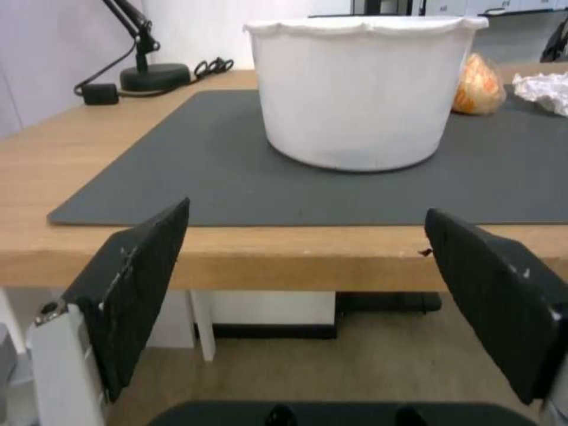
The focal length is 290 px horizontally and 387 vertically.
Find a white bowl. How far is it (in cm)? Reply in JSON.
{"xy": [361, 89], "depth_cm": 21.0}
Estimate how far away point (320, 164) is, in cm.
25.5
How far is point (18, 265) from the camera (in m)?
0.188
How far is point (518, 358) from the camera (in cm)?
7.8
